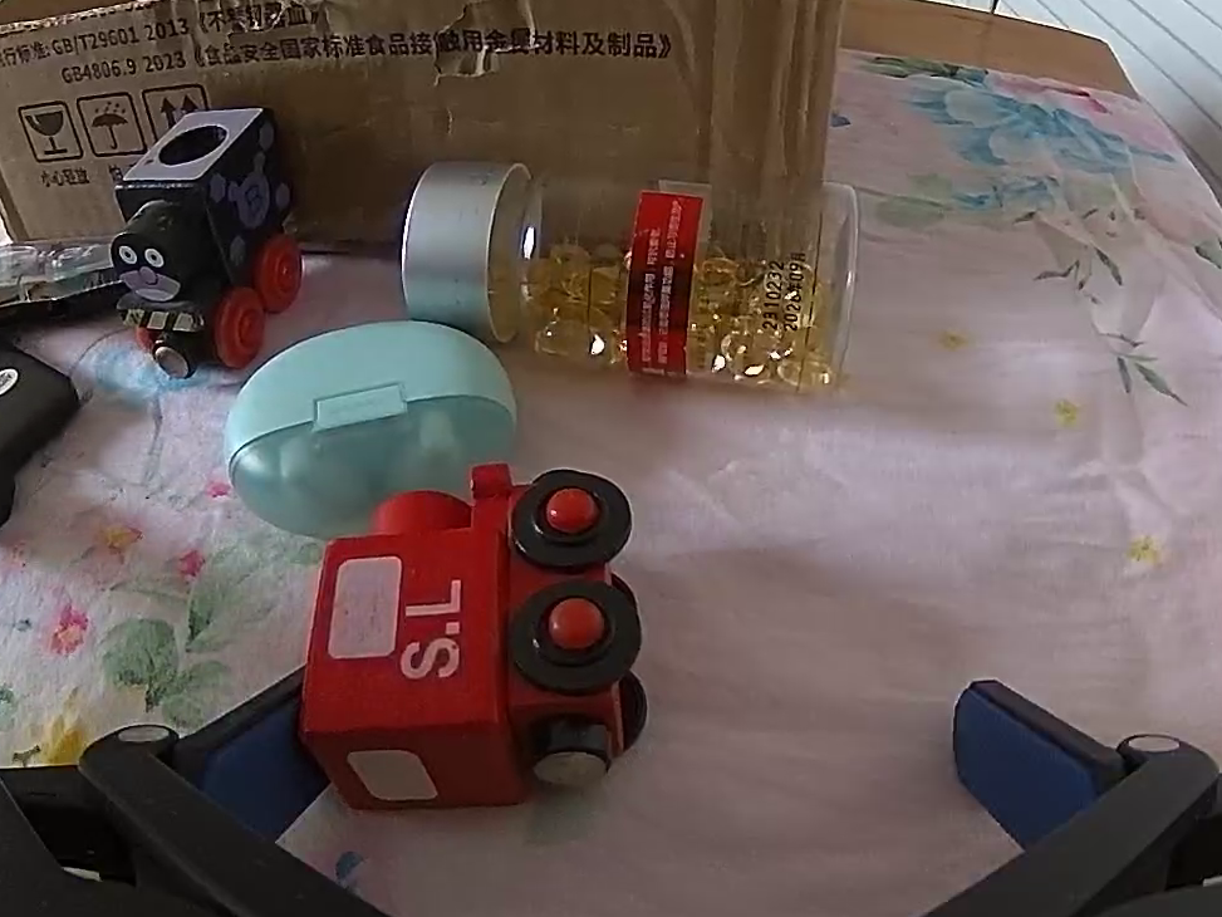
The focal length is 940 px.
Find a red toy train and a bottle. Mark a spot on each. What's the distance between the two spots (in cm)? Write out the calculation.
Red toy train: at (474, 634), depth ≈ 13.1 cm
Bottle: at (585, 271), depth ≈ 18.7 cm
Gap in the image plane ≈ 6.5 cm
Depth gap = 18.7 - 13.1 = 5.6 cm
Distance = √(gap in the image plane² + depth gap²) = √(6.5² + 5.6²) = 8.6 cm
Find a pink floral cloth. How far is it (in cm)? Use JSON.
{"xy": [1080, 475], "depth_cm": 18.9}
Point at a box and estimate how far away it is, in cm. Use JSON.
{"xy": [697, 73], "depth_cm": 19.1}
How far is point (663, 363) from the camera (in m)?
0.19
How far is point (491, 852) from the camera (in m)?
0.13
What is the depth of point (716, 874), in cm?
13.3
